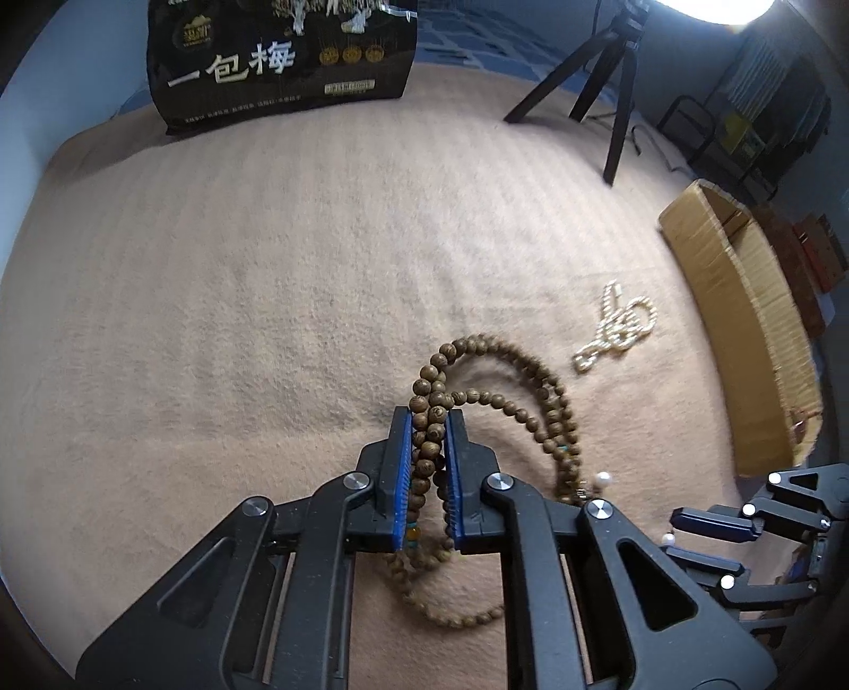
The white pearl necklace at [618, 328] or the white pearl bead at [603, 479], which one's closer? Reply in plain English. The closer one is the white pearl bead.
